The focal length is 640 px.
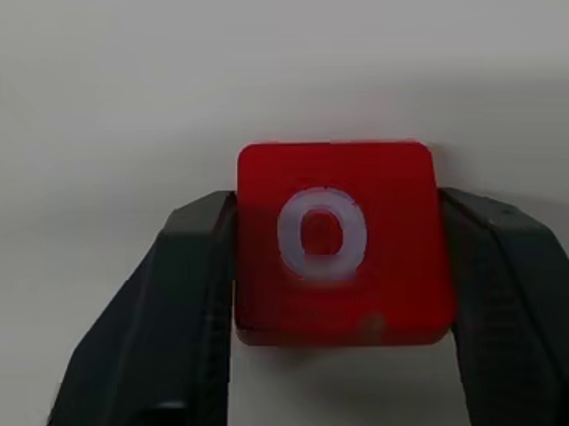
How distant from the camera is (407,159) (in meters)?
0.096

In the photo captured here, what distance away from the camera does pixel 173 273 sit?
71 millimetres

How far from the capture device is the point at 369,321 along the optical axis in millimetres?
91

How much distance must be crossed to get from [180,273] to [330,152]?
0.035 m

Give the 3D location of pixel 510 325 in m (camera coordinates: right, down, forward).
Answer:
(0.024, 0.012, 0.070)

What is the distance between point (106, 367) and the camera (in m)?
0.064

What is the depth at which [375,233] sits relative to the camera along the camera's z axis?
0.094m

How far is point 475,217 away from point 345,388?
0.039m

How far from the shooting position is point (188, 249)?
7.5 cm

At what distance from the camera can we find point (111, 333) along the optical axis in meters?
0.067

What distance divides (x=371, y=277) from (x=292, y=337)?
0.014 metres

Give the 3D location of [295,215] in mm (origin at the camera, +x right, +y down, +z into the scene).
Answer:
(2, 0, 94)

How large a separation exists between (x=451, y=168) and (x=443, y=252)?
25 mm

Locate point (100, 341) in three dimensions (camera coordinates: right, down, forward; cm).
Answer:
(-1.9, 1.3, 6.7)

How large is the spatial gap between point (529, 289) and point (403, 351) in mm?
43

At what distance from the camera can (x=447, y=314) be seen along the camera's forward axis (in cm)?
9.0

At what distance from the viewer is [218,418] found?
2.80 inches
